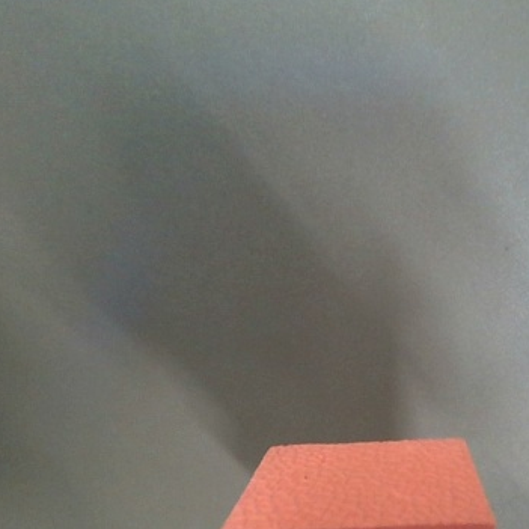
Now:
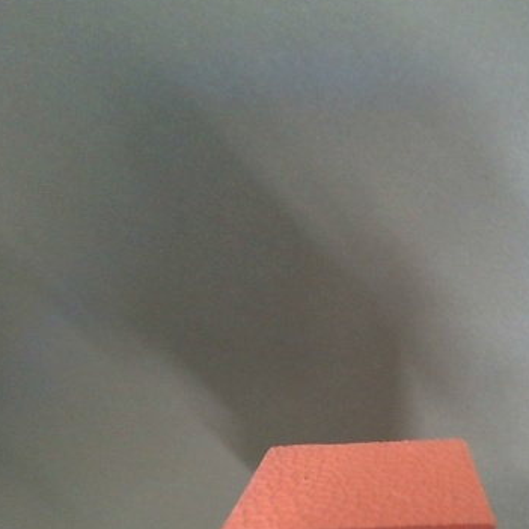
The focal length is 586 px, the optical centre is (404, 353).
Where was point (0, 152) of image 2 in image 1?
[38, 200]
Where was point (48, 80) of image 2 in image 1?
[91, 136]
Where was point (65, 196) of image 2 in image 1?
[98, 244]
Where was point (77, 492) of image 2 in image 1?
[86, 528]
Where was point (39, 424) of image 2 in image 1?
[54, 460]
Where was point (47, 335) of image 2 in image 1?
[69, 375]
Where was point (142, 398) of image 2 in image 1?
[159, 440]
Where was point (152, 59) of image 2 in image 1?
[193, 122]
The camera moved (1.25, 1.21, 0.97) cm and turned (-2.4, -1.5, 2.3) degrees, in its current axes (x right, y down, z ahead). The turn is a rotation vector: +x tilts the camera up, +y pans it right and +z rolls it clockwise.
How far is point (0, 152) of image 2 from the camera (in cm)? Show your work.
Same point in image 1: (38, 200)
Lens distortion: too large to triangulate
Depth ~ 21.8 cm
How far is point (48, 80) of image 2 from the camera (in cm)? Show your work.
Same point in image 1: (91, 136)
Lens distortion: small
Corrected for the turn = (91, 136) rotated by (2.4, 1.5, -2.3) degrees = (97, 123)
Shift in x = 97 - 48 = 49 px
Pixels from centre = 97 - 404 = -307 px
Depth = (focal length * move right - pixels from centre * move ahead) / shift = (586 * 1.25 - (-307) * 0.97) / 49 = (732.5 - (-297.79)) / 49 = 1030.29 / 49 = 21.0 cm
